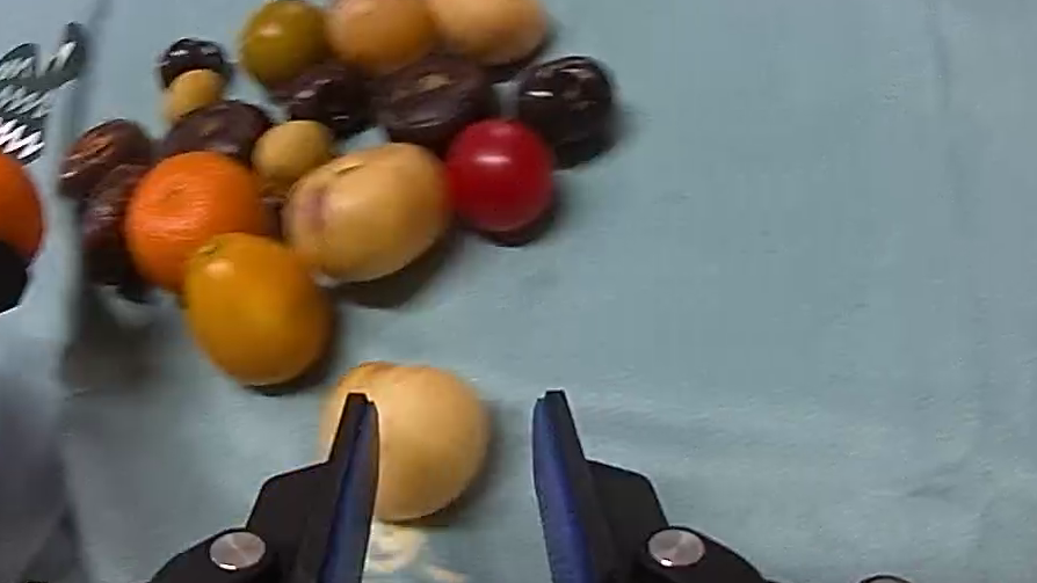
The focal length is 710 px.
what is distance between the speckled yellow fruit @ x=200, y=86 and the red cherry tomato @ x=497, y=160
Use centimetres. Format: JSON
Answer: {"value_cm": 14.2}
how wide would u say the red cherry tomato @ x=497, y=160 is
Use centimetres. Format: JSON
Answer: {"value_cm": 2.8}
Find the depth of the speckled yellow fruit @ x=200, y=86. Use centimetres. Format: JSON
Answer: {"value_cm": 26.7}
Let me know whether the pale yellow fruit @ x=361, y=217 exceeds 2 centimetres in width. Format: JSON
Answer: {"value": true}
